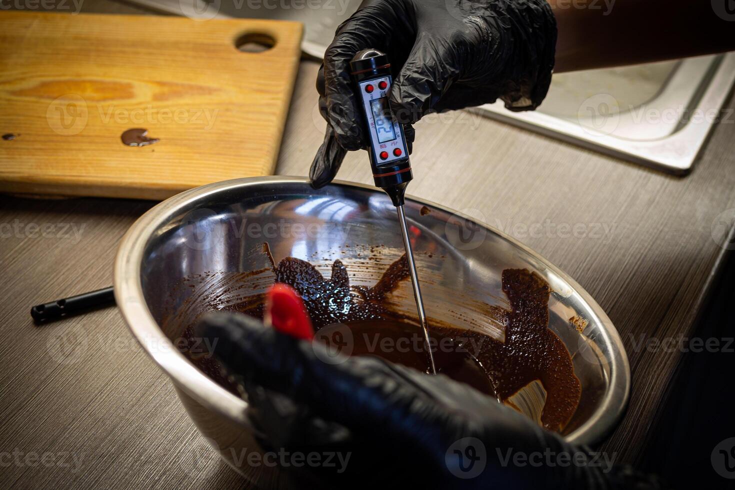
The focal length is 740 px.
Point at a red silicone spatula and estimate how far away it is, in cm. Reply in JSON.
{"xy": [287, 312], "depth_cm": 31.3}
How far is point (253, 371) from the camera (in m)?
0.308
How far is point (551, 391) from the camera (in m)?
0.436
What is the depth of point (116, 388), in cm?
46.1
